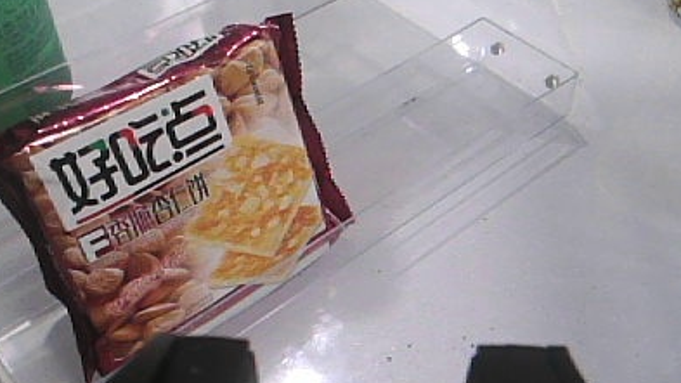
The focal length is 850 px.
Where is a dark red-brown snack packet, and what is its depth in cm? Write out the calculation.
Pixel: (174, 193)
Edge pixels: (39, 261), (314, 128)
Size in pixels = √((314 - 39)² + (261 - 128)²) = 305 px
Real size ≈ 13.6 cm
Distance = focal length × real size / size in pixels = 850 × 13.6 / 305 = 37.9 cm
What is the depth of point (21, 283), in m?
0.44
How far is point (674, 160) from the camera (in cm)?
50.0
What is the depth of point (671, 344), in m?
0.41
